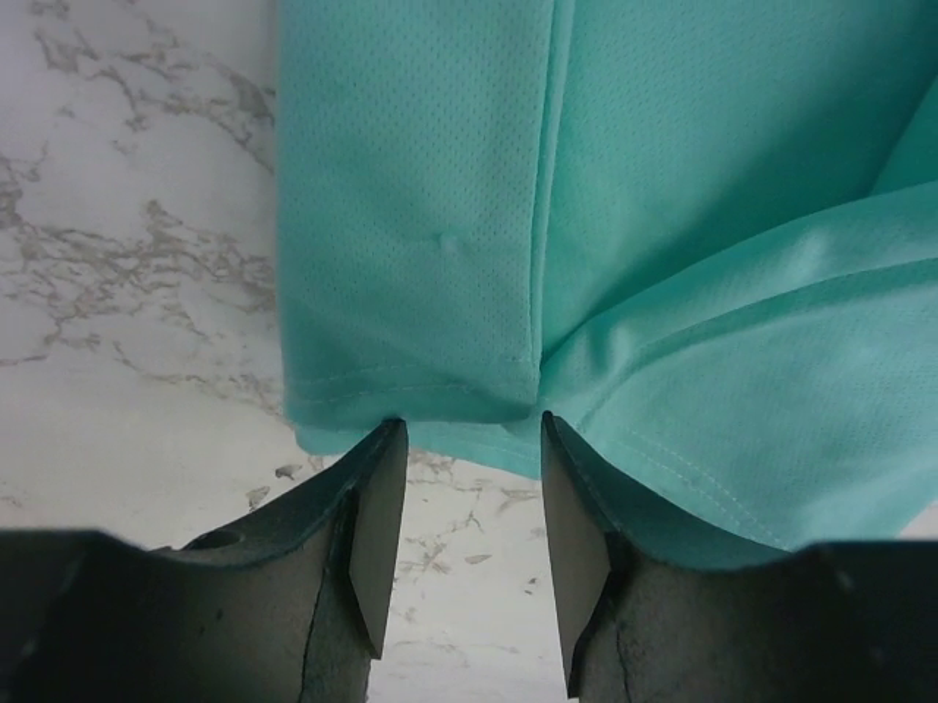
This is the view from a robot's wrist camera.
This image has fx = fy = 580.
Horizontally, the cloth at pixel (642, 220) is offset from the gripper to the right.
The z-distance from the camera to the cloth at pixel (642, 220) is 0.127 metres.
